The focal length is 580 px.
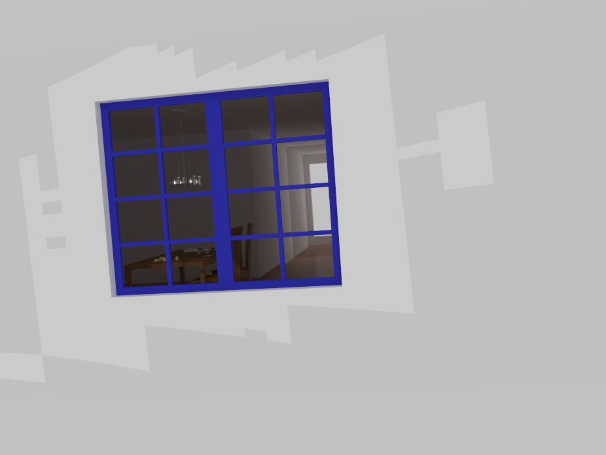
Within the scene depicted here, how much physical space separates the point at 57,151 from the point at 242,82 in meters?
1.47

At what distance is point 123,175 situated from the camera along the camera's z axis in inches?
379

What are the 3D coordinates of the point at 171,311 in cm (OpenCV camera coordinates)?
(-95, 61, 421)

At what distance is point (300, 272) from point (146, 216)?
113 inches

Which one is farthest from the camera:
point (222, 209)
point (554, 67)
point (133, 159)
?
point (133, 159)

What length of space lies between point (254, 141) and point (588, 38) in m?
2.29

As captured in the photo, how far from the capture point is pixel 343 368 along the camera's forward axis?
13.3ft

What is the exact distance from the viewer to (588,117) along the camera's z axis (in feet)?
12.3

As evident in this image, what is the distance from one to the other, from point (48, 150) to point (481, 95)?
309 cm

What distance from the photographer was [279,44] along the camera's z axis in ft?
13.1

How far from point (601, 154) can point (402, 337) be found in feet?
5.80

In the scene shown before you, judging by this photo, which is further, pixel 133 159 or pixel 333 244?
pixel 133 159

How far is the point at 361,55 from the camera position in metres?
3.92

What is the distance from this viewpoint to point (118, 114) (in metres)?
7.02

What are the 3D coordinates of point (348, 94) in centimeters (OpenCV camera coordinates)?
(31, -90, 395)

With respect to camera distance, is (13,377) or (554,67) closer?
(554,67)

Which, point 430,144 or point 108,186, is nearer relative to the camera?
point 430,144

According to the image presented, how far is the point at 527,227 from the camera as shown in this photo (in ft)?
12.6

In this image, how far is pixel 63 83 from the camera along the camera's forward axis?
4209 mm

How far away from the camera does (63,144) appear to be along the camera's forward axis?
167 inches

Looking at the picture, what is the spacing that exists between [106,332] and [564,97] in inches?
141

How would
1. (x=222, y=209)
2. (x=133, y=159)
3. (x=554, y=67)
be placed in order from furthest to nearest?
(x=133, y=159), (x=222, y=209), (x=554, y=67)

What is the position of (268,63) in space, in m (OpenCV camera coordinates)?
(-0.24, -1.13, 4.01)
